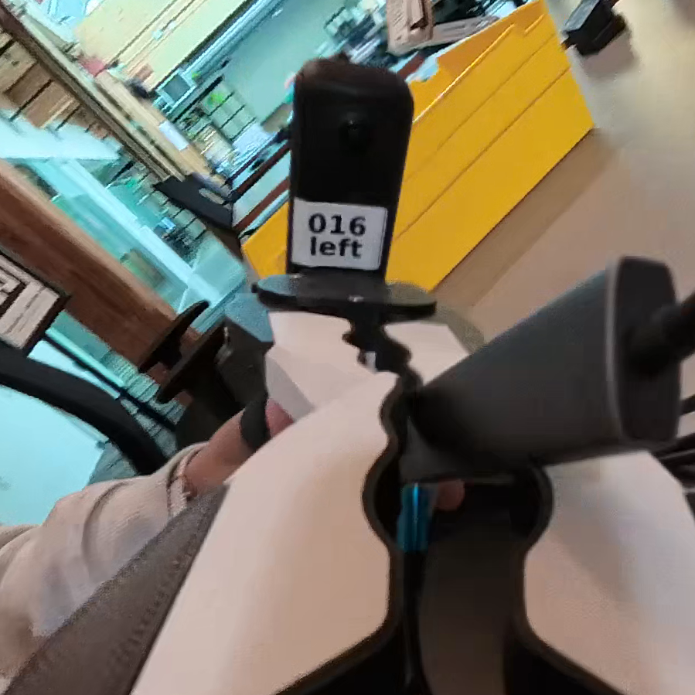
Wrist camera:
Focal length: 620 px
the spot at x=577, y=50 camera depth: 69.8 centimeters
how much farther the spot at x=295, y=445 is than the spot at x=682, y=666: 4.7 centimeters
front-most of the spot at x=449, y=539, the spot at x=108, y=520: The spot at x=449, y=539
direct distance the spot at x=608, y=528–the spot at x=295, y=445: 5.2 centimeters
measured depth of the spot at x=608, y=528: 8.1 centimeters
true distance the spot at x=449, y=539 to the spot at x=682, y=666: 20.9 centimeters
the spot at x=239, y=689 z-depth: 6.6 centimeters
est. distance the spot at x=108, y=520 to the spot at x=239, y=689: 29.0 centimeters
